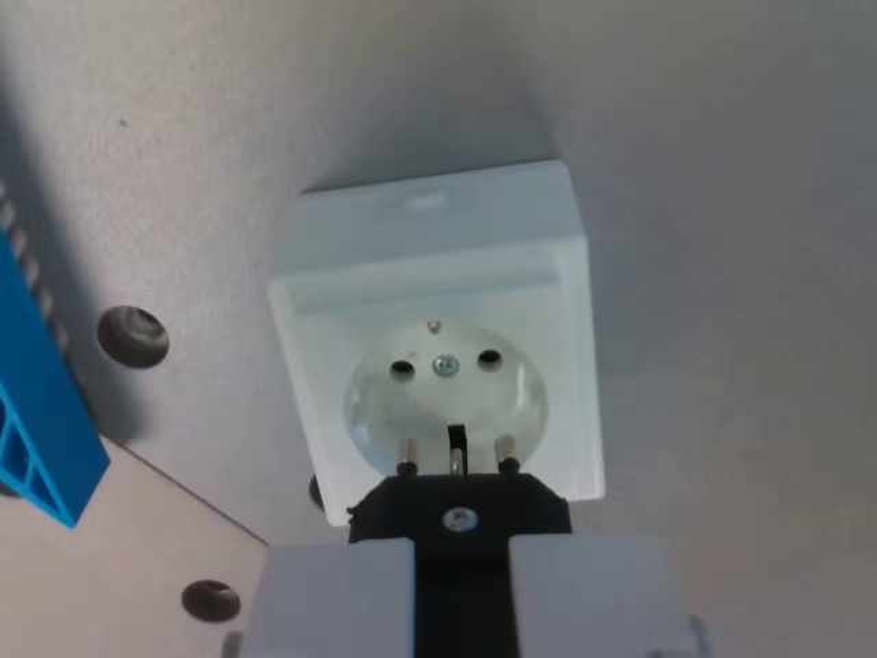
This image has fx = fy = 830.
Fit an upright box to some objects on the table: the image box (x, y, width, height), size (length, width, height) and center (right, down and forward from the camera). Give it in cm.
1. white power socket: [269, 162, 335, 363]; [5.9, 5.8, 5.2]; [0.2, 0.0, 18.4] cm

